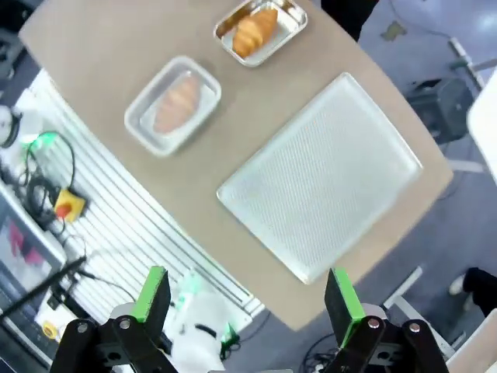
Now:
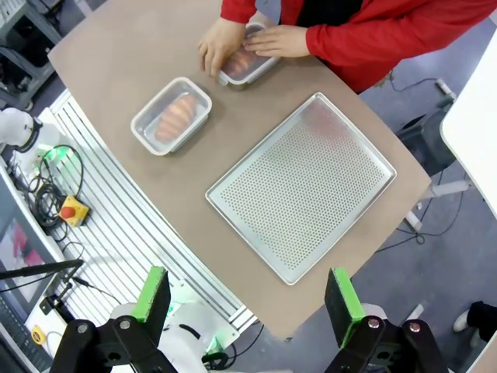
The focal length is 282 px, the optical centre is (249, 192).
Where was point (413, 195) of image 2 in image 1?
[435, 188]
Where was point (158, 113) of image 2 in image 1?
[156, 99]
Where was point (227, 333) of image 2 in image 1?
[240, 318]
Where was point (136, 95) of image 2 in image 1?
[126, 75]
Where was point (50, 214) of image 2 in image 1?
[45, 207]
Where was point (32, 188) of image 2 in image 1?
[21, 182]
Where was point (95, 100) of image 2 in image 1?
[78, 83]
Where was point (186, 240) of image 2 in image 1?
[198, 242]
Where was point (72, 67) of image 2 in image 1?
[49, 43]
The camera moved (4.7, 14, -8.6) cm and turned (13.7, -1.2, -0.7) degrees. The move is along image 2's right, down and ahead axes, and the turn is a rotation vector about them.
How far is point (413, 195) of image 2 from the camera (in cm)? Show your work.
In image 1: (435, 188)
Lens distortion: too large to triangulate
Depth ≈ 68.2 cm
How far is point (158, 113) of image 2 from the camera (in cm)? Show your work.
In image 1: (156, 99)
Lens distortion: too large to triangulate
Depth ≈ 69.6 cm
